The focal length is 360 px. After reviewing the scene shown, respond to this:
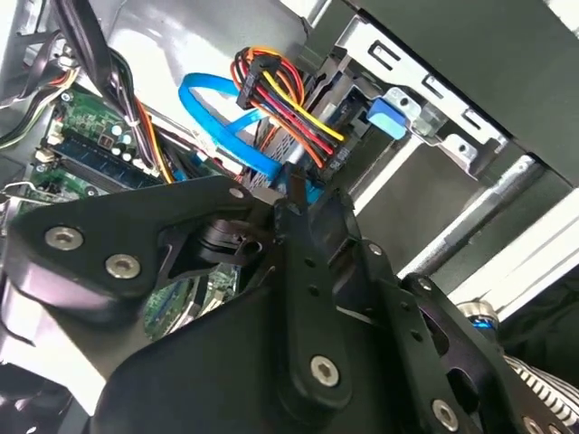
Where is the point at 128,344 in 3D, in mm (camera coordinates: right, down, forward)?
(-30, 24, 67)

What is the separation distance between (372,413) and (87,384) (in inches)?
2.05

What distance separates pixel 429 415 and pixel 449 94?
11.4cm

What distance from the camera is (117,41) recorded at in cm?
27.2

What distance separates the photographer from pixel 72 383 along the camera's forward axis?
65 millimetres

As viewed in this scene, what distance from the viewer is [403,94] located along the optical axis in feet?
0.473

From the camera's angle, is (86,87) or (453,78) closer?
(453,78)

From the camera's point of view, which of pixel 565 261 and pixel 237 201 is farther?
pixel 565 261

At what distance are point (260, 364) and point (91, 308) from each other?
3.2cm

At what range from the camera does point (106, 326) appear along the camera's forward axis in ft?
0.220

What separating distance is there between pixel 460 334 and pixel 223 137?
115mm

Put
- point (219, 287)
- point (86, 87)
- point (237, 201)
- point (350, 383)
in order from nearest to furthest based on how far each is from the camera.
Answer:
1. point (350, 383)
2. point (237, 201)
3. point (86, 87)
4. point (219, 287)

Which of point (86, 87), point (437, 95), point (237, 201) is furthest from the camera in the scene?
point (86, 87)

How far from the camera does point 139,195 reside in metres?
0.089

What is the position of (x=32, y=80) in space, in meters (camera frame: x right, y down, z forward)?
(-0.151, -0.080, 0.209)

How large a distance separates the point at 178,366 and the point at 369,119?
12.1 cm

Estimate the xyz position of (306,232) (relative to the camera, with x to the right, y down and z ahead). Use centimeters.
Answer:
(0.5, 0.5, 10.4)

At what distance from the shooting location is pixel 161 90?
293 mm

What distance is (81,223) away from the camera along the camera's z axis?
0.239ft

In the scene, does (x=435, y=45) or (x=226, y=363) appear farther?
(x=435, y=45)

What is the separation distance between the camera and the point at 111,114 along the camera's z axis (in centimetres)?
28.6

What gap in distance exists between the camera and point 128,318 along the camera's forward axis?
0.068m

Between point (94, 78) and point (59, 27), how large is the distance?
0.027 meters
